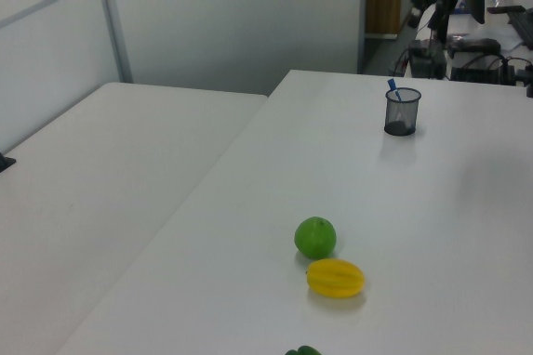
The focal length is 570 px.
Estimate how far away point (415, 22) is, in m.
1.162
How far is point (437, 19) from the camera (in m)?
1.225
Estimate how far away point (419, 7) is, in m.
1.141
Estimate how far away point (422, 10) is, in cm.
115.2
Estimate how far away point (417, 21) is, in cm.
116.1
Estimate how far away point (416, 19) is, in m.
1.156
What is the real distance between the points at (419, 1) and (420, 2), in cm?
0.5
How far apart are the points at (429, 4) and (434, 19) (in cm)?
9.4
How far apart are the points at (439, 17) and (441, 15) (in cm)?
0.5
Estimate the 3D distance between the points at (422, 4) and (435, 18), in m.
0.118
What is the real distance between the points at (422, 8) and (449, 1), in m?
0.085
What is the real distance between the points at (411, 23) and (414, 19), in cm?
0.9
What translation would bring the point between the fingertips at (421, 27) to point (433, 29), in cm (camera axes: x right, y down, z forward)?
3.3, -0.6, 2.9
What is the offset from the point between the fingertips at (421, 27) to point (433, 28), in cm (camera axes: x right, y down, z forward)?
3.4, -0.7, 2.7
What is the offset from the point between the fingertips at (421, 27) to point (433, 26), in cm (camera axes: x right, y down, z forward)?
3.4, -1.1, 2.6
